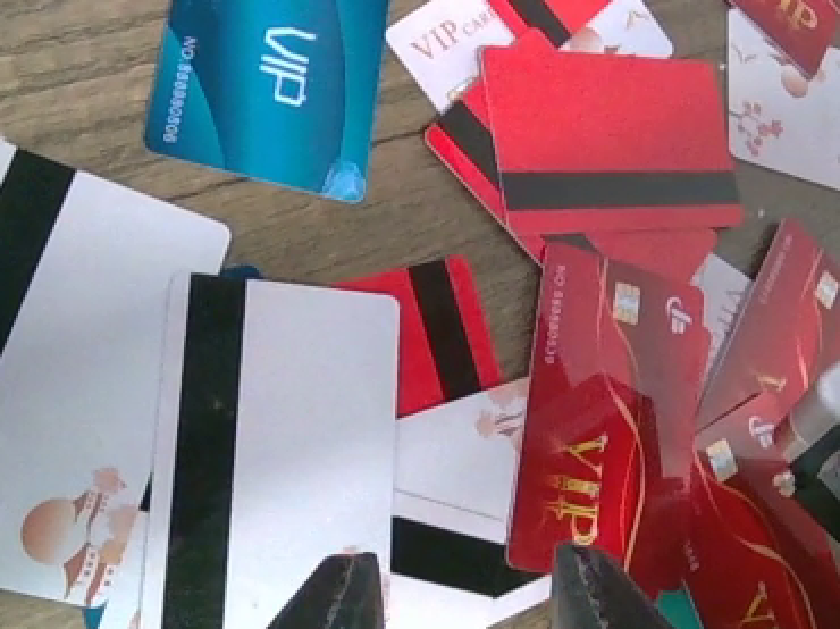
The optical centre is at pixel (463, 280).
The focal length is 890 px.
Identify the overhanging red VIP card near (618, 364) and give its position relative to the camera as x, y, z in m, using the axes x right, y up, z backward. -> [0.042, -0.023, -0.244]
